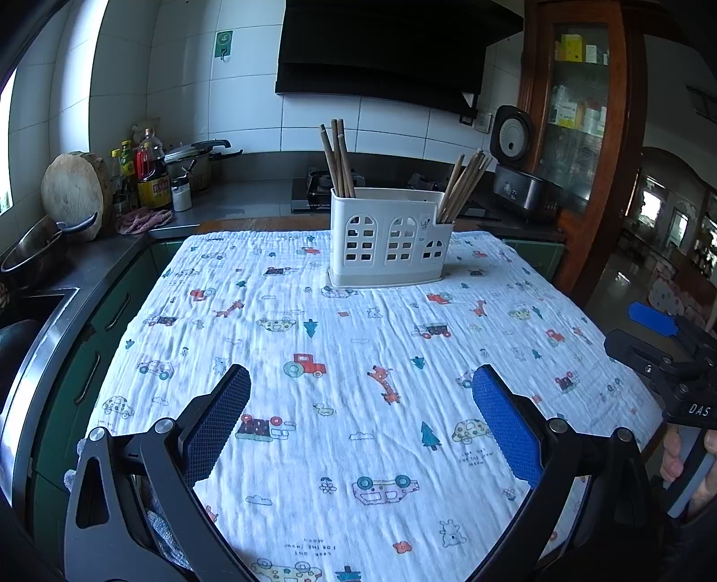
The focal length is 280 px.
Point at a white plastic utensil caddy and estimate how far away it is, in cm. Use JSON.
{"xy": [386, 237], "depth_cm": 39.3}
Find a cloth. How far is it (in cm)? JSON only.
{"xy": [362, 457], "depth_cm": 21.1}
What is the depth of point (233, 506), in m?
0.15
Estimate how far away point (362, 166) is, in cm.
114.4
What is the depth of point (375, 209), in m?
0.36
